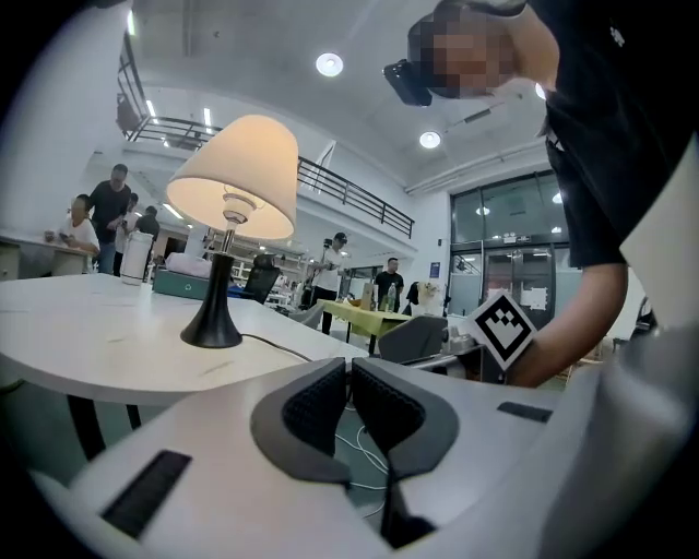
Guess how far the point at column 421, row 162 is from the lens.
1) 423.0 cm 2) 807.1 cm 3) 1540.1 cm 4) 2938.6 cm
1)
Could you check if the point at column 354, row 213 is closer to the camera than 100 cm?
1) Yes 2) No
2)
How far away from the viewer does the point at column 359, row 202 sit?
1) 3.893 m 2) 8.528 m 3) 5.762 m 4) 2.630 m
1)
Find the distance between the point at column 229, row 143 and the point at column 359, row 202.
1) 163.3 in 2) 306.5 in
1)
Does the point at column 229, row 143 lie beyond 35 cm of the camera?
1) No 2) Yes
1)
